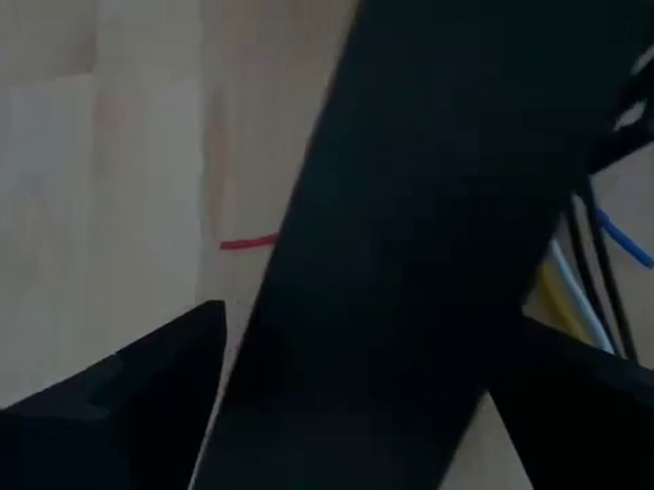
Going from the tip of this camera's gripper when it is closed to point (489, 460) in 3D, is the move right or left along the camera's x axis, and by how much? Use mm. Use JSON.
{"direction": "right", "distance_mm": 41}

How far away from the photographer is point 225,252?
0.151 metres

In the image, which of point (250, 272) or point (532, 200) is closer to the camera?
point (532, 200)

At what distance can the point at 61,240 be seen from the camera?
0.544ft

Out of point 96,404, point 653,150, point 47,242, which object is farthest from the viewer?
point 47,242

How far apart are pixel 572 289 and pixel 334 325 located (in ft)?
0.265

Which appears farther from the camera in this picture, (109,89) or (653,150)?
(109,89)

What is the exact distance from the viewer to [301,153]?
5.86 inches

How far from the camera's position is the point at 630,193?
0.128 m

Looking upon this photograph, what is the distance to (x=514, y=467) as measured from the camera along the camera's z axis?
12.6 centimetres

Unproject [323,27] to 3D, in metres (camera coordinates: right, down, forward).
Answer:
(-0.001, -0.075, 0.153)

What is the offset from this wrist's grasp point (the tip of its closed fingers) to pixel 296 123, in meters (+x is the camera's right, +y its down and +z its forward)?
(-0.016, -0.061, 0.041)

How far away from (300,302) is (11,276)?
0.485 feet

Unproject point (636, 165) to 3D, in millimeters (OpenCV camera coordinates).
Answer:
(87, -23, 128)

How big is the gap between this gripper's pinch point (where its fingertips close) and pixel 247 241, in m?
0.056

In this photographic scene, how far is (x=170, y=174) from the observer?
0.159m

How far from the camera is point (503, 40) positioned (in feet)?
0.226

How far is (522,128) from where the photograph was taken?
2.80 inches

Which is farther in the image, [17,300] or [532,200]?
[17,300]

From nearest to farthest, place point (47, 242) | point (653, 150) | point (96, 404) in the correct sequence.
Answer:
point (96, 404)
point (653, 150)
point (47, 242)

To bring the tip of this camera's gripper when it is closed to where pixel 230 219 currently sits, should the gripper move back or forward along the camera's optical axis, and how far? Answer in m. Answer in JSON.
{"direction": "forward", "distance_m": 0.043}

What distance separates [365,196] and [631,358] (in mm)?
97

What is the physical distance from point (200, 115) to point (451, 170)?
4.46 inches

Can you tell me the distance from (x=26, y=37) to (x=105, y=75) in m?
0.047

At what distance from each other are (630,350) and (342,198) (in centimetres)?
9.9

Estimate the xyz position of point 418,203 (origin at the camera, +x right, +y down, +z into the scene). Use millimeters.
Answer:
(15, -7, 76)

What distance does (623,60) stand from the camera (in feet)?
0.222
